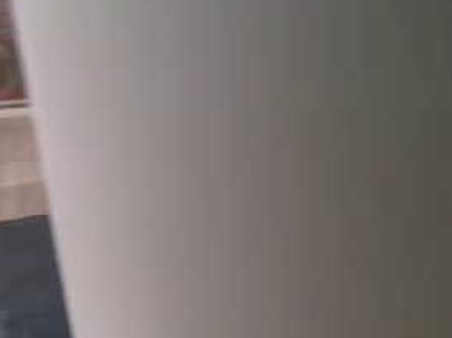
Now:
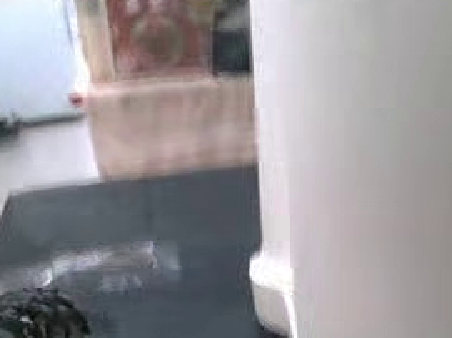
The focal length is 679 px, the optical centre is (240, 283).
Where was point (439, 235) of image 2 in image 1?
out of view
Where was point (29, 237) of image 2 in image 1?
out of view
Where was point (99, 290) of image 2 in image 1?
out of view
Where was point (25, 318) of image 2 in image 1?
on the gripper
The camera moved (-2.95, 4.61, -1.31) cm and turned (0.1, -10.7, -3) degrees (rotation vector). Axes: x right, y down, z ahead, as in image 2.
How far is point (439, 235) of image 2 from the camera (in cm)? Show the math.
Match in image 1: out of view, so can't triangulate
Depth: about 4.7 cm
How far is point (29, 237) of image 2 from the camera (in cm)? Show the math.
Match in image 1: out of view, so can't triangulate
Depth: about 57.0 cm
